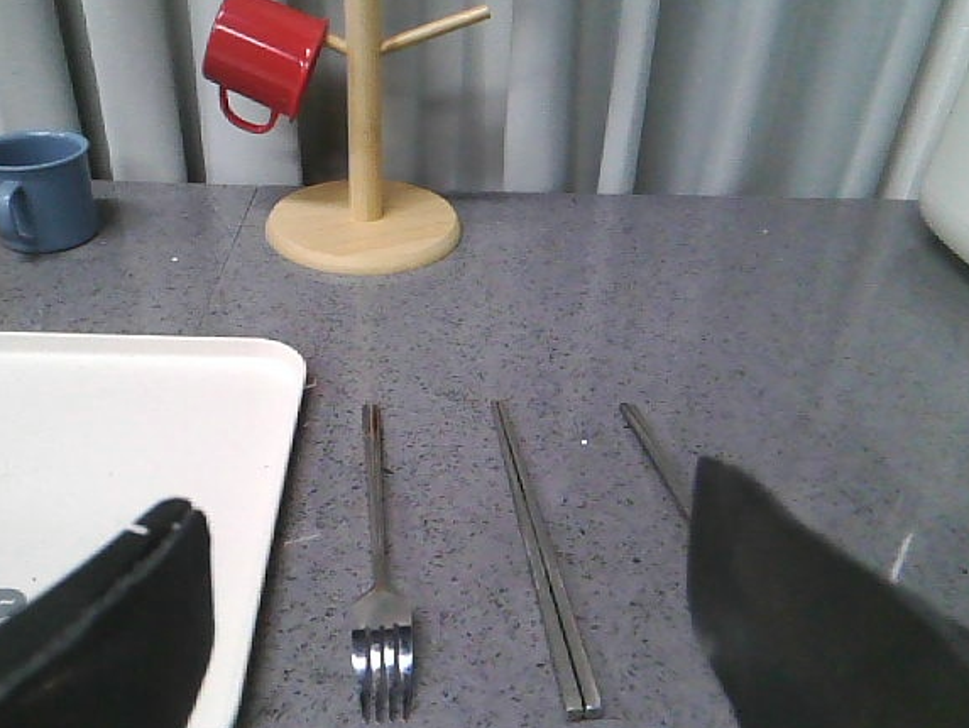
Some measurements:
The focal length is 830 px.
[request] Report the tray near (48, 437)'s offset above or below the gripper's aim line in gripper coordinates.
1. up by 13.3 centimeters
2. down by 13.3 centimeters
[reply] 2. down by 13.3 centimeters
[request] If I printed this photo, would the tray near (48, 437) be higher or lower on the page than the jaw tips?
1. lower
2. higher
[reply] 2. higher
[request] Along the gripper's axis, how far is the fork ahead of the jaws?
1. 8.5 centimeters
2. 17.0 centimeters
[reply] 2. 17.0 centimeters
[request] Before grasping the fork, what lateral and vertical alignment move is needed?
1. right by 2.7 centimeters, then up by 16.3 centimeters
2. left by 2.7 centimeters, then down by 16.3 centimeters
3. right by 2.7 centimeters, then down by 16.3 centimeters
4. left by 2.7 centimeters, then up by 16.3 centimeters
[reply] 2. left by 2.7 centimeters, then down by 16.3 centimeters
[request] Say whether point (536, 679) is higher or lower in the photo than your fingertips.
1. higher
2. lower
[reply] 2. lower
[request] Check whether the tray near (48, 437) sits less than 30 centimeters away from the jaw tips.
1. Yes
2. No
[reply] 2. No
